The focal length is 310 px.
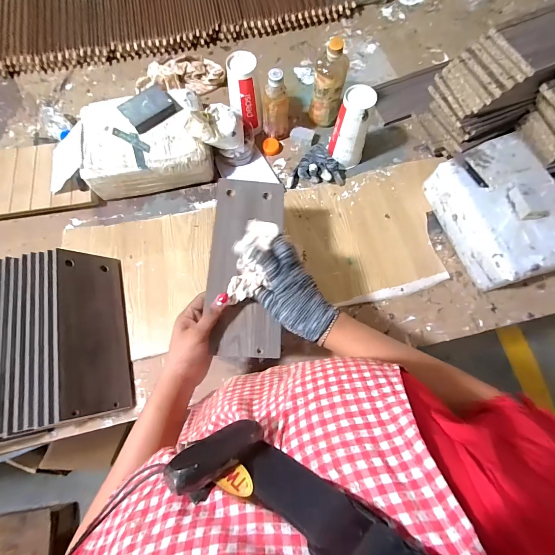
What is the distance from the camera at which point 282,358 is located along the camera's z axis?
0.585 meters

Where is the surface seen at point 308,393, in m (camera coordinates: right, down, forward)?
(0.025, 0.091, 0.245)

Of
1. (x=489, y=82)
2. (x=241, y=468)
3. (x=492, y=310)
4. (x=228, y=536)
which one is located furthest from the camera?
(x=492, y=310)

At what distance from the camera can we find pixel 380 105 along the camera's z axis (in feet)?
2.529

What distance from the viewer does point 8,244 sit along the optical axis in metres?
0.690

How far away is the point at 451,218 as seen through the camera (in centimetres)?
62.9

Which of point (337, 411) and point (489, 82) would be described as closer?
point (337, 411)

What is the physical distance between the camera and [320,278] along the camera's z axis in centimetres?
63.9

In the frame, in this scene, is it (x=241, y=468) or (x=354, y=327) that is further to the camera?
(x=354, y=327)

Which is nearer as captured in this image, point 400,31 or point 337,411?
point 337,411

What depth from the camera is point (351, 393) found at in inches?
9.21

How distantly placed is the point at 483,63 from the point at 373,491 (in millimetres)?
705

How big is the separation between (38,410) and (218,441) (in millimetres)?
420

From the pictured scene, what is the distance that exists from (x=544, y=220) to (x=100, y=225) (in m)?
0.918

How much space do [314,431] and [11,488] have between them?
1.832 meters

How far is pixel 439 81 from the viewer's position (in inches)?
24.49

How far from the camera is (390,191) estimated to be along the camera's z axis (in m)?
0.709

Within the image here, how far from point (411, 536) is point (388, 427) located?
5.5 centimetres

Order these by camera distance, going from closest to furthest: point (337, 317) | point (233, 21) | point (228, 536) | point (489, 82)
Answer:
point (228, 536) → point (337, 317) → point (489, 82) → point (233, 21)

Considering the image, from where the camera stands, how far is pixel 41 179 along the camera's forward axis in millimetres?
698

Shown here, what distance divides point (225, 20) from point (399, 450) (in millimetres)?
1047

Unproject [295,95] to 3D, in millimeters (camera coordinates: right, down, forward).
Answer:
(46, -479, 781)

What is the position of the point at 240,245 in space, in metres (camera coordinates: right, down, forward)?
(-0.051, -0.045, 0.415)
